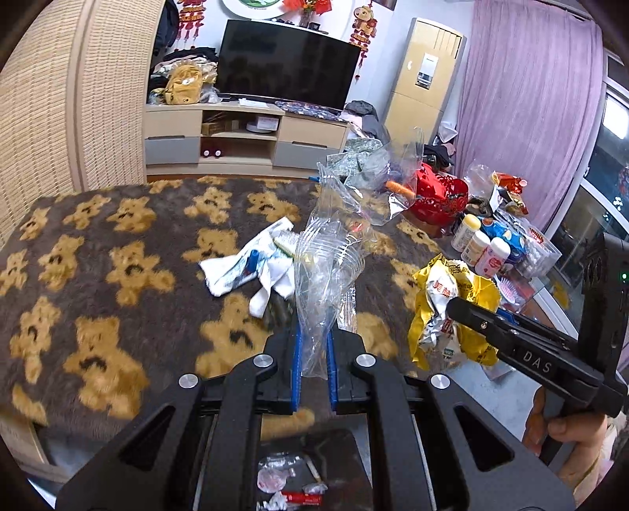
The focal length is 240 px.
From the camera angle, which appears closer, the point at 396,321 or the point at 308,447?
the point at 308,447

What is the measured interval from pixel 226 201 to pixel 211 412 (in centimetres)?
47.6

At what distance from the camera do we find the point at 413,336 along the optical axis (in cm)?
19.1

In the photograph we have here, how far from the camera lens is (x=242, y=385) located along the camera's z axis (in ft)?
0.212

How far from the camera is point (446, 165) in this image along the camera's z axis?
1.680 m

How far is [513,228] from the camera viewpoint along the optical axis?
0.538 meters

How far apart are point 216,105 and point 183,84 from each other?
0.285 meters

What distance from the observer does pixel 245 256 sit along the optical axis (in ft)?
1.054

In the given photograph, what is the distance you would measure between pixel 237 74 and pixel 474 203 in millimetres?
1729

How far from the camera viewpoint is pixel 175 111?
111.3 cm

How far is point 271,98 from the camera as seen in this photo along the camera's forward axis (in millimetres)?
1564

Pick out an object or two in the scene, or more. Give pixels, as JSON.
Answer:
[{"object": "clear plastic bag", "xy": [326, 271]}]

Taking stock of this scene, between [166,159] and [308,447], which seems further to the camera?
[166,159]

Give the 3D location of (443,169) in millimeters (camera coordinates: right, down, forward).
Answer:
(1078, -705, 1746)

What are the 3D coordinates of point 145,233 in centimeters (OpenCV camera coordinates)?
(-29.5, -3.4, 34.5)

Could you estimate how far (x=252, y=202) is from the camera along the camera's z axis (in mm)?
501

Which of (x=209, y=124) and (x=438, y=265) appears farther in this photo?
(x=209, y=124)

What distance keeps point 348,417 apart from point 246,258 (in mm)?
239
